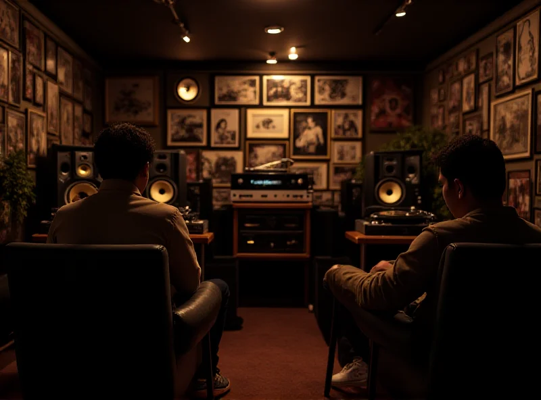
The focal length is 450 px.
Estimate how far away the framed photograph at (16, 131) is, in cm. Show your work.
Edge pixels: (10, 109), (10, 153)
Physical size ≈ 29.7 cm
Apparent size = 153 − 109 = 44 px
Depth = focal length × physical size ÷ apparent size = 450 × 29.7 ÷ 44 = 303.8 cm
